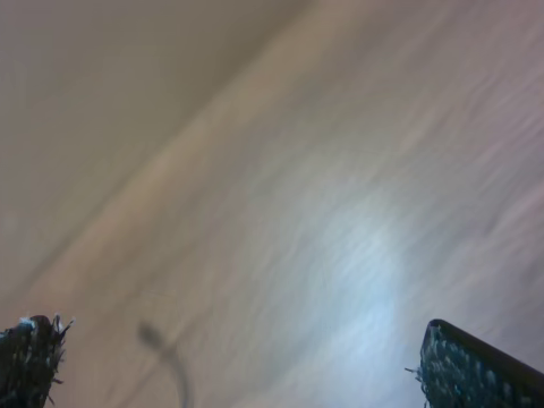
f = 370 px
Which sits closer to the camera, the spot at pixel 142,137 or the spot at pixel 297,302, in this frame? spot at pixel 297,302
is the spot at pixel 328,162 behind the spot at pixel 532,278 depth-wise Yep.
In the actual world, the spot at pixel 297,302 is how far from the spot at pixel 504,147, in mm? 272
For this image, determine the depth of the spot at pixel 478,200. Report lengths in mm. 386
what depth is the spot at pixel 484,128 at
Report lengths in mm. 397
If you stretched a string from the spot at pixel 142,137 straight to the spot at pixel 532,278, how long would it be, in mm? 499
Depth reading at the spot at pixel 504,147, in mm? 386
